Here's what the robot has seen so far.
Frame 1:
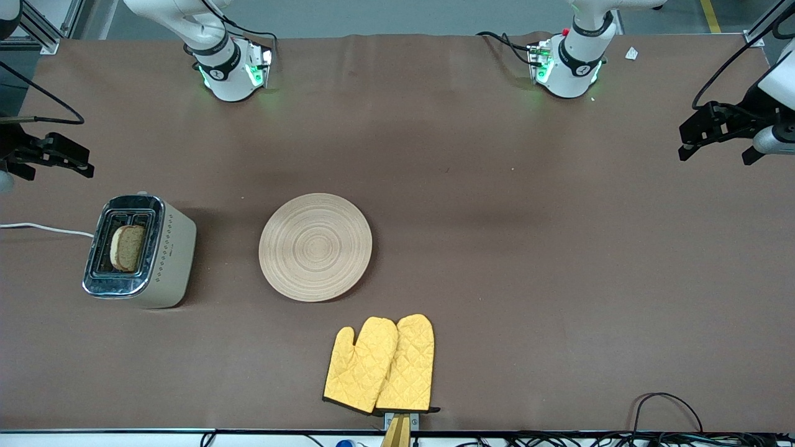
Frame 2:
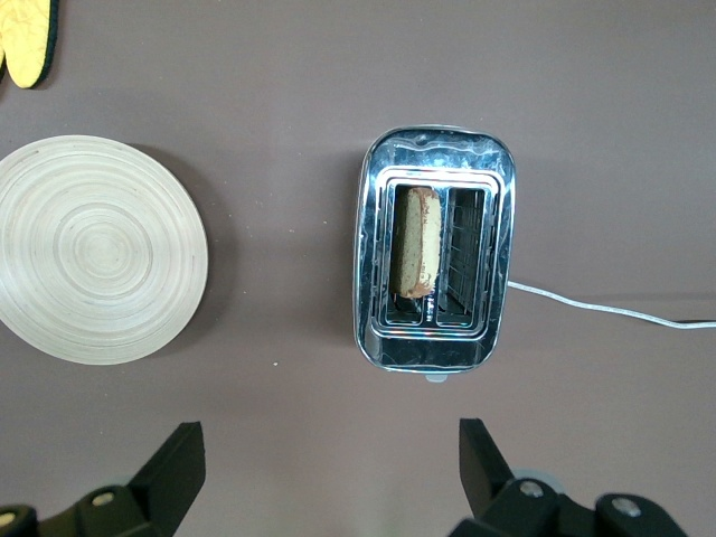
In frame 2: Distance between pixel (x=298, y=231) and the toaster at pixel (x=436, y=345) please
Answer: 260 mm
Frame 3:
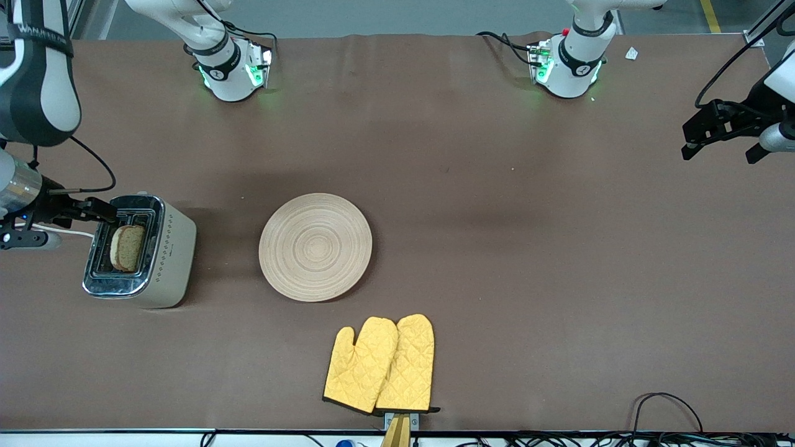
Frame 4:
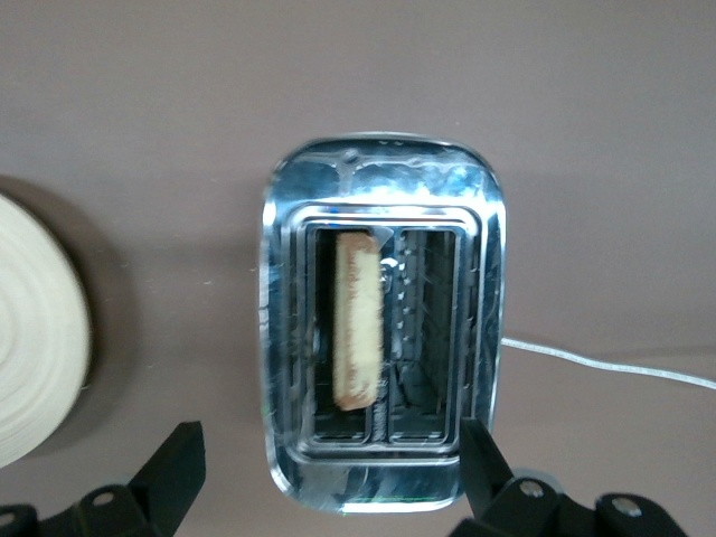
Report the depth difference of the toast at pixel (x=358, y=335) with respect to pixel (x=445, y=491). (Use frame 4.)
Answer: -56 mm
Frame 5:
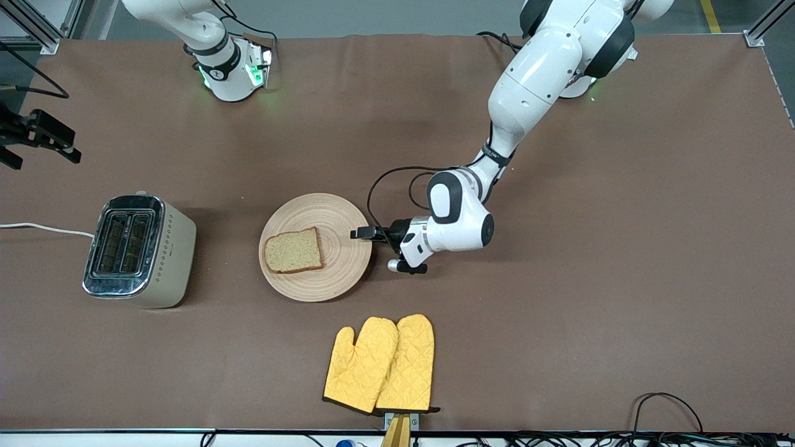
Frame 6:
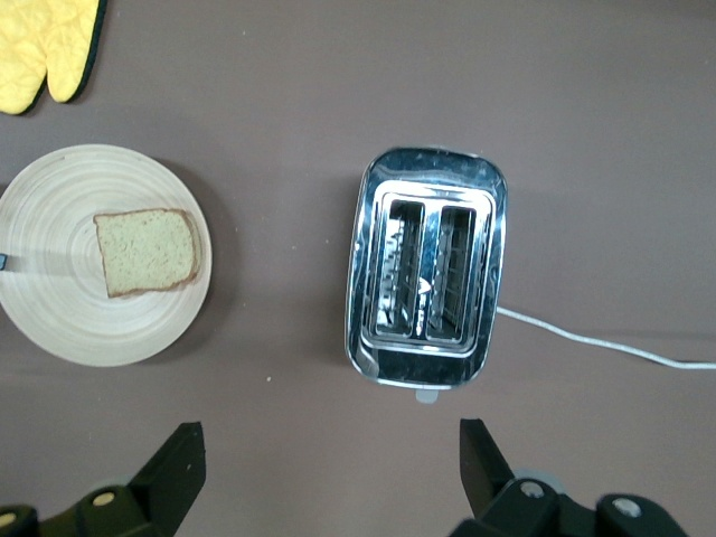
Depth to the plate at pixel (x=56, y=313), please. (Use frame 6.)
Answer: 606 mm
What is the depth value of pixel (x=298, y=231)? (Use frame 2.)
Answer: 597 mm
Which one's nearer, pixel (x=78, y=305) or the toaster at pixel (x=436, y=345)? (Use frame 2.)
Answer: the toaster at pixel (x=436, y=345)
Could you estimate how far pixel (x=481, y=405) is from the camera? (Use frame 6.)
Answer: 630 mm
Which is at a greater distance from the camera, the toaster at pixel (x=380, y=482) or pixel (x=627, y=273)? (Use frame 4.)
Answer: pixel (x=627, y=273)
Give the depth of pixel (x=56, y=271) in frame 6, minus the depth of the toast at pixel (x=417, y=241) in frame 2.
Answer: 214 mm
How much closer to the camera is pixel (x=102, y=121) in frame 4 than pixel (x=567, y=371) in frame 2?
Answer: 227 mm
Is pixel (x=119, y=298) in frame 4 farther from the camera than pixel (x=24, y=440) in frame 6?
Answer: no
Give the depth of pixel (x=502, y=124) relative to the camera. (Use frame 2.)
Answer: 579 mm
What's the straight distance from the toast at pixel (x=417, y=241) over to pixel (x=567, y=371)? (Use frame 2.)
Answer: 398 mm
